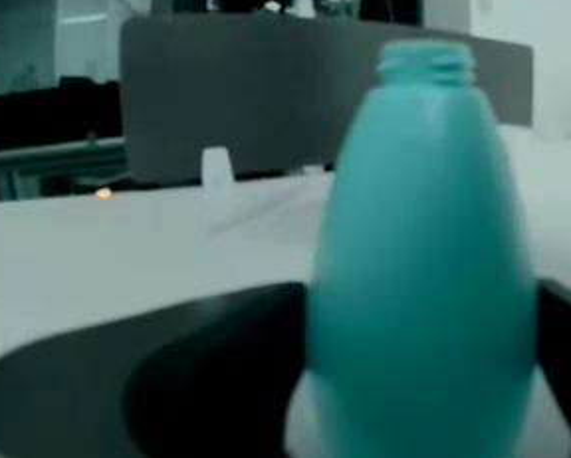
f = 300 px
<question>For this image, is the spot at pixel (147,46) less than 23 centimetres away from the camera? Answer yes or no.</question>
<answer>No</answer>
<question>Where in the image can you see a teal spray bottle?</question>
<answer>(421,264)</answer>
